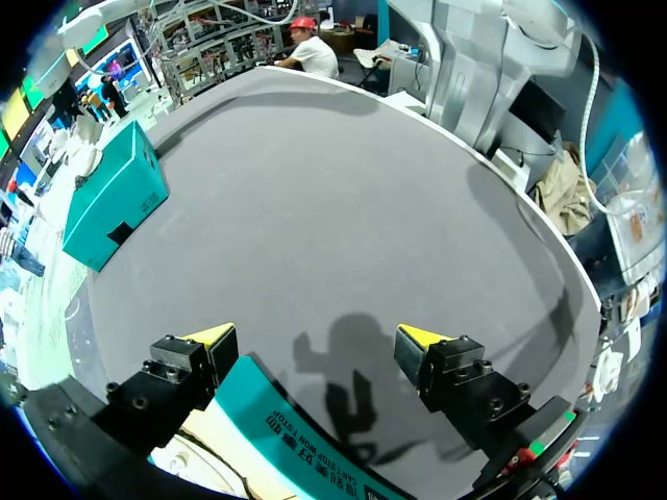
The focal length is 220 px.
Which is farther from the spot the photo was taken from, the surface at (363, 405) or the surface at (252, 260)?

Between the surface at (363, 405) and the surface at (252, 260), the object deeper in the scene is the surface at (252, 260).

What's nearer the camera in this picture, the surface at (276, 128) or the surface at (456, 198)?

Of the surface at (276, 128) and the surface at (456, 198), nearest the camera position is the surface at (456, 198).

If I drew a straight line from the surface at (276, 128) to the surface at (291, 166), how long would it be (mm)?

The segment joining the surface at (276, 128) and the surface at (291, 166) has a length of 158 millimeters.

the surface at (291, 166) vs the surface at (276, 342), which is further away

When the surface at (291, 166) and the surface at (276, 342) are compared by camera distance, the farther is the surface at (291, 166).

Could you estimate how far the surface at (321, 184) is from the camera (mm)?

The depth of the surface at (321, 184) is 384 millimeters.

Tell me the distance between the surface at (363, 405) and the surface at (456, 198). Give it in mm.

Taking depth into account, the surface at (363, 405) and the surface at (456, 198) are 385 millimeters apart.

